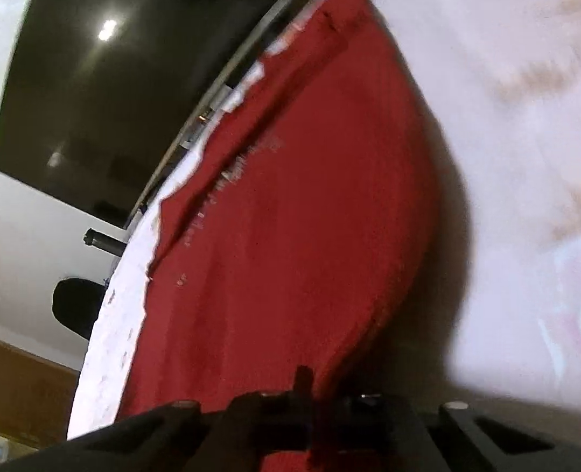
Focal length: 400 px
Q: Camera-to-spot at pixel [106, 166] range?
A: Around 132.8 centimetres
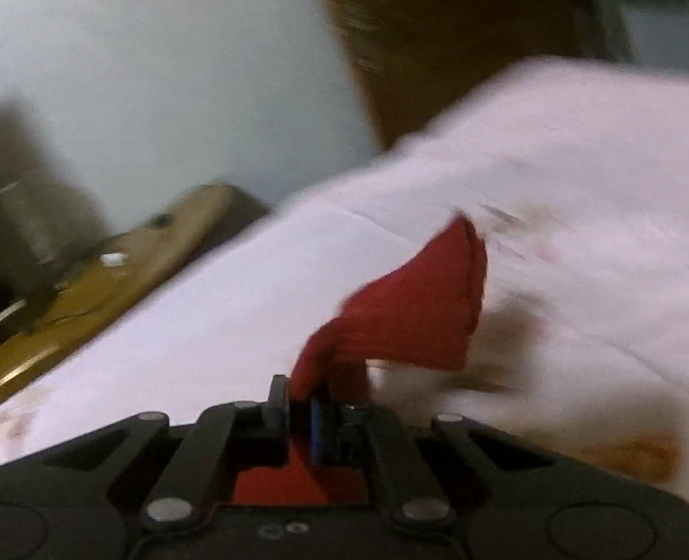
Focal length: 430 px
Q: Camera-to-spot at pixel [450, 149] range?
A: Around 43.5 centimetres
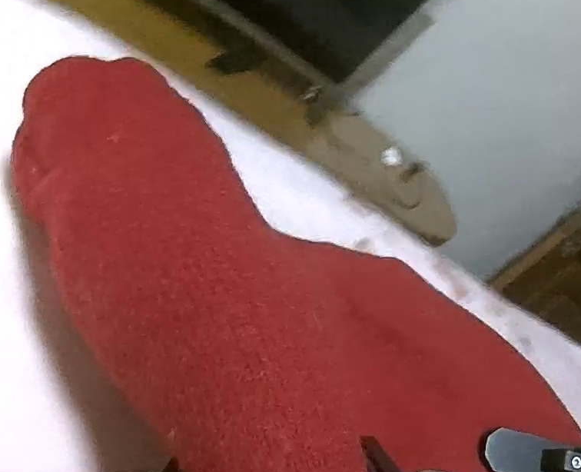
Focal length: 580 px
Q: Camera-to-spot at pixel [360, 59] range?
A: Around 92.6 centimetres
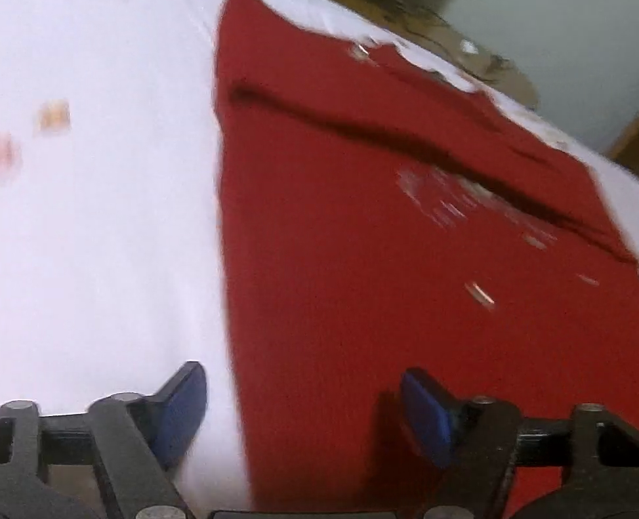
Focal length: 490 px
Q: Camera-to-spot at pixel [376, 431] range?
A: Around 16.3 centimetres
